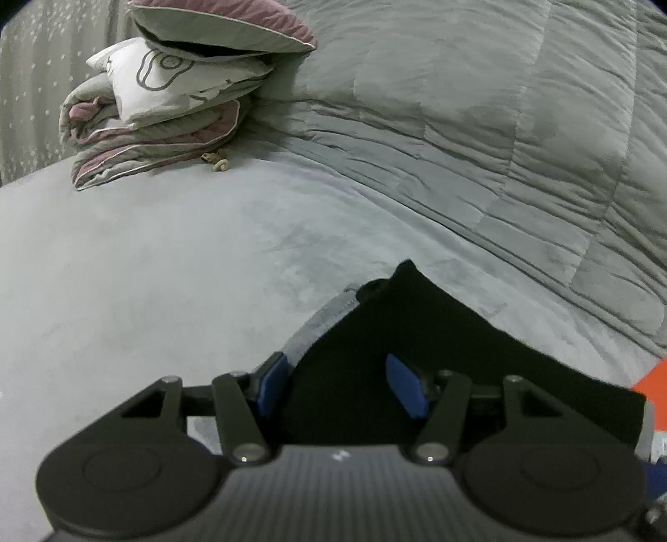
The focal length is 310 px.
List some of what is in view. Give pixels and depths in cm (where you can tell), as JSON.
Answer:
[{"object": "bulky grey quilt", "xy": [500, 125], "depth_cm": 32.9}, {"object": "black garment", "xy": [438, 334], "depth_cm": 17.1}, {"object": "folded grey garment", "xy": [321, 329]}]

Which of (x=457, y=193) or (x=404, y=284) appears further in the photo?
(x=457, y=193)

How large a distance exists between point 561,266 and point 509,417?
34.0cm

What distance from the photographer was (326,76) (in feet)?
1.68

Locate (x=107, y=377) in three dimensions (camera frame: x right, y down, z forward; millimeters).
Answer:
(-192, 71, 199)

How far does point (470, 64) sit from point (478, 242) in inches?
10.47

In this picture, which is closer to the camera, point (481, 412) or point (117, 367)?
point (481, 412)

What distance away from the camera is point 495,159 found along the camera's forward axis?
36.4 cm

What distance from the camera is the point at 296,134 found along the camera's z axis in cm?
63.0

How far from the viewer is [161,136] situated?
1.981ft

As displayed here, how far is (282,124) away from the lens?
0.65m

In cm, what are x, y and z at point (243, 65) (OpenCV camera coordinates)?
(-23.0, -53.5, 57.2)

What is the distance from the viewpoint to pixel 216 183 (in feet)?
1.71

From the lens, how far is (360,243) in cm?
38.2

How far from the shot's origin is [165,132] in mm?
600

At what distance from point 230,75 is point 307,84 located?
0.20 meters

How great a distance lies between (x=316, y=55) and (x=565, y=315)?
26.08 inches
